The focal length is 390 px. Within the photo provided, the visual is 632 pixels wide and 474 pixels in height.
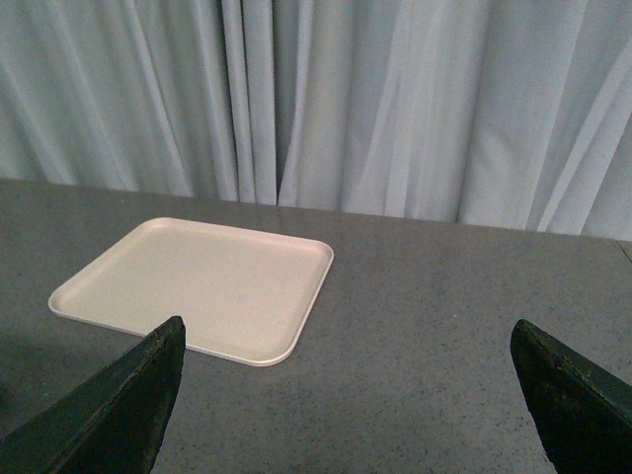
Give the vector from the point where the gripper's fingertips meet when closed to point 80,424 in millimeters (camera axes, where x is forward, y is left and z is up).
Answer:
(-37, 46, -7)

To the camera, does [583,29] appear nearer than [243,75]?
Yes

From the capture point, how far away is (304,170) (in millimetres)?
642

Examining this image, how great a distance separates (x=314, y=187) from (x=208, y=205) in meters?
0.190

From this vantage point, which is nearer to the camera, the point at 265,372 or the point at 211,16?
the point at 265,372

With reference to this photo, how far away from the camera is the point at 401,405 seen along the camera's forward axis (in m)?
0.351

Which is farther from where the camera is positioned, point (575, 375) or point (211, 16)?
point (211, 16)

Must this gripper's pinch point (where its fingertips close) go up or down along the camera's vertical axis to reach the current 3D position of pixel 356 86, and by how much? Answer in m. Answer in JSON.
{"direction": "up", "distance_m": 0.239}

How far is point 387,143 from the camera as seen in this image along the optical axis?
576 mm

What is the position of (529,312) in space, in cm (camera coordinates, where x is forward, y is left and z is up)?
(45.1, -24.7, -8.2)

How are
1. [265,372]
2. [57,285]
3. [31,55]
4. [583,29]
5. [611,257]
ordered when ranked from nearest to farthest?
[265,372]
[583,29]
[57,285]
[611,257]
[31,55]

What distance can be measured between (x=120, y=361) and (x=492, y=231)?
610 millimetres

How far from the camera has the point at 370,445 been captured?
320 millimetres

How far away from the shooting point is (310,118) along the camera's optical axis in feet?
1.924

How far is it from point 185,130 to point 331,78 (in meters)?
0.267

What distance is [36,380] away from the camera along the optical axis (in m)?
0.376

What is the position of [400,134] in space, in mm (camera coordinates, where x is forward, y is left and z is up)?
(560, -120, 152)

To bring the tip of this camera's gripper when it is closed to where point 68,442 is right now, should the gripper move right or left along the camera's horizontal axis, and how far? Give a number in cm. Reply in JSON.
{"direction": "left", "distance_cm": 4.6}

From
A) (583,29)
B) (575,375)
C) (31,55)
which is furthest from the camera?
(31,55)

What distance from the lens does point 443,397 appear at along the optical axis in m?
0.358

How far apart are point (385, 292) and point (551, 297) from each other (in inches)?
7.89

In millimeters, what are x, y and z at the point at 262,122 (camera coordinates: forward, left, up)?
(588, 81, 178)

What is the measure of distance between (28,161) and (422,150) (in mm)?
761

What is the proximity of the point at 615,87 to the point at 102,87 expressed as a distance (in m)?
0.726

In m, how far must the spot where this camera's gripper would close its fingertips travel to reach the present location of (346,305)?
0.367

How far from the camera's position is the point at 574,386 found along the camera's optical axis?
77mm

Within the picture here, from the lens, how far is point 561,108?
18.98 inches
